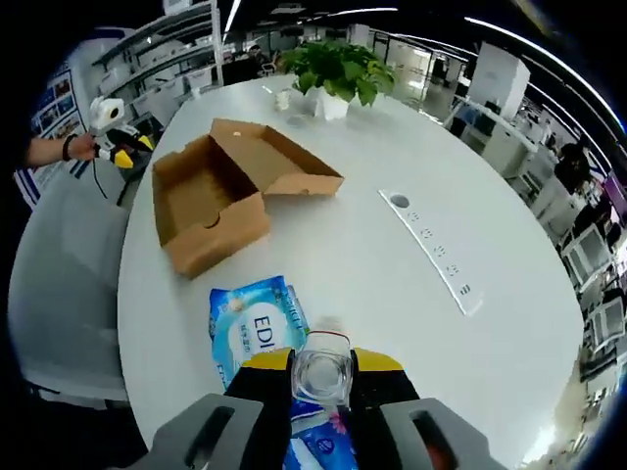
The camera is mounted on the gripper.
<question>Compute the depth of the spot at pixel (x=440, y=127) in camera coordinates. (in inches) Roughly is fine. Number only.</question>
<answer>28</answer>
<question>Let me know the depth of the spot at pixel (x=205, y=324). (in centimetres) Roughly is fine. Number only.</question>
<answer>24</answer>
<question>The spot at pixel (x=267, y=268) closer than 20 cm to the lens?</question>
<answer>no</answer>
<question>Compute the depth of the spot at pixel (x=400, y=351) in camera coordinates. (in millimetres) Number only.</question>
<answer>242</answer>
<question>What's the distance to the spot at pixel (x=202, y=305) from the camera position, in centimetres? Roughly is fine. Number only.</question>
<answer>26</answer>
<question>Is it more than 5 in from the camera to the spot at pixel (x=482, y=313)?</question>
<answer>yes</answer>
